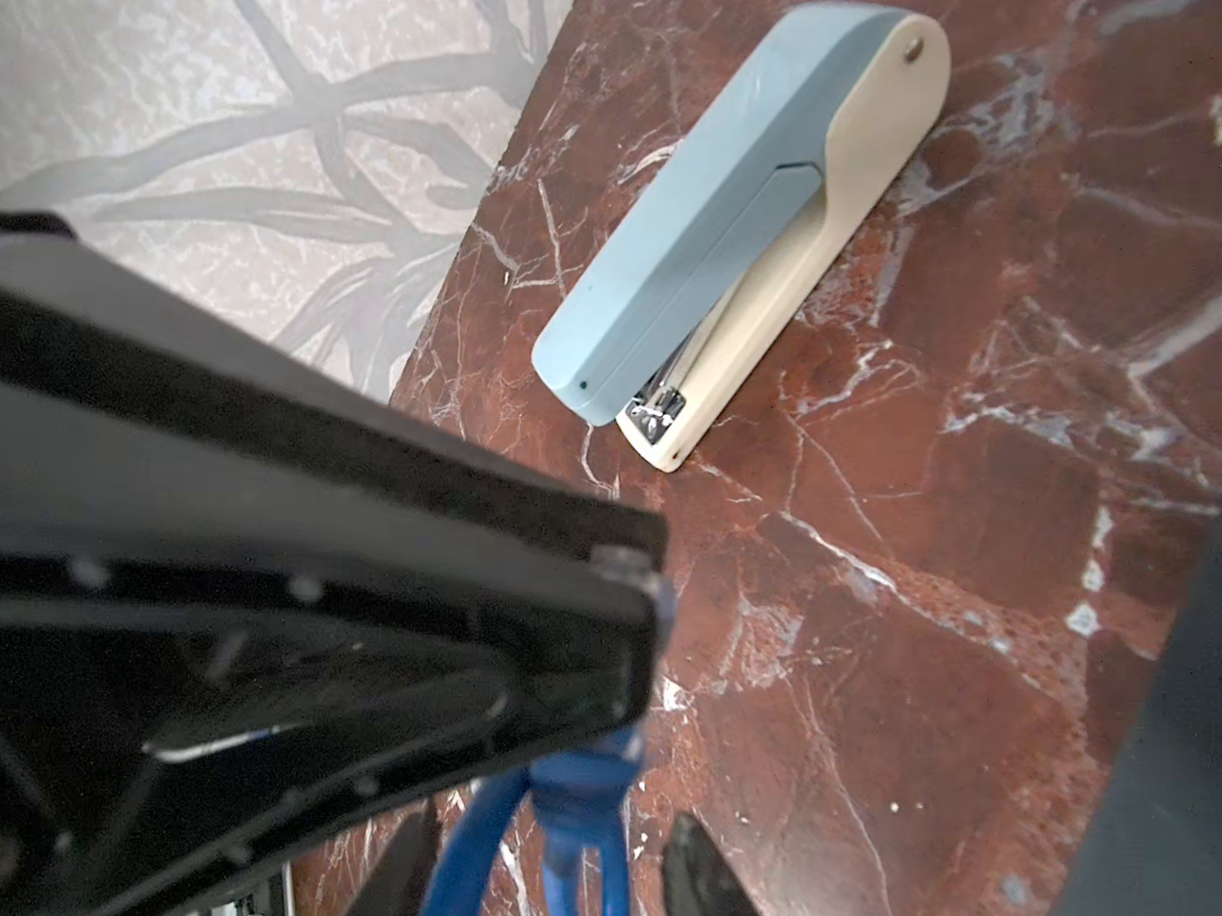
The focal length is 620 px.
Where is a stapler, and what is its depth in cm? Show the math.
Position in the image: (681, 304)
Endpoints: (672, 155), (825, 269)
Apparent size = √((825 − 672)² + (269 − 155)²) = 191 px
Actual size ≈ 6.4 cm
Depth = focal length × actual size ÷ apparent size = 620 × 6.4 ÷ 191 = 20.8 cm
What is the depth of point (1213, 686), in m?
0.106
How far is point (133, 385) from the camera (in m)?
0.063
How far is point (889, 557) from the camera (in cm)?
17.6
